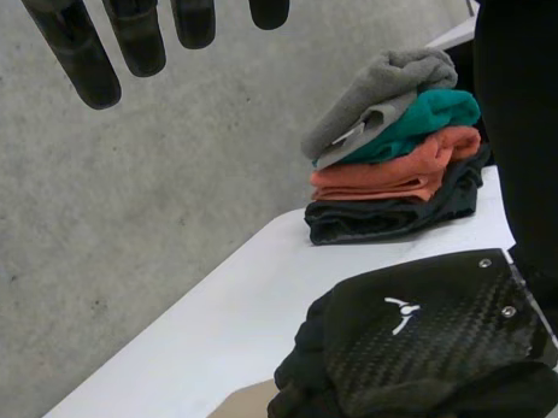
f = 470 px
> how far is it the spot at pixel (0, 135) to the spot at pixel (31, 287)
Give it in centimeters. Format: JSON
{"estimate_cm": 20.1}
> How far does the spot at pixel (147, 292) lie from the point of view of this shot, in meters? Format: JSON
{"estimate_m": 0.741}
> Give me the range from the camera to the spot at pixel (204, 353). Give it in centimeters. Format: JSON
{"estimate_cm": 56.5}
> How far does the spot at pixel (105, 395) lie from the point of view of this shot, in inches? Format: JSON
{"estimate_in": 22.7}
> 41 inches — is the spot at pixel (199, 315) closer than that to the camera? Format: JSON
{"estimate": true}
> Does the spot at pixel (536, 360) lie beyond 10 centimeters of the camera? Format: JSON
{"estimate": true}
